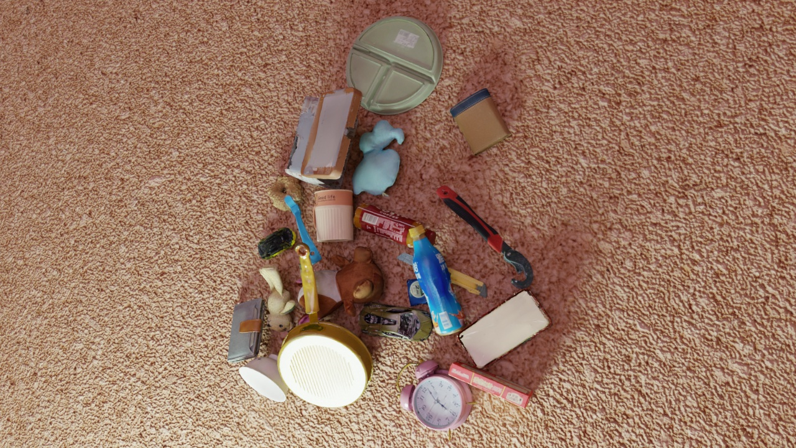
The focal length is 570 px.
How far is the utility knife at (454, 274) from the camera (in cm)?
117.3
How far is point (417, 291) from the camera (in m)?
1.163
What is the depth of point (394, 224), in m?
1.165
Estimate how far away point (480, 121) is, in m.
1.161
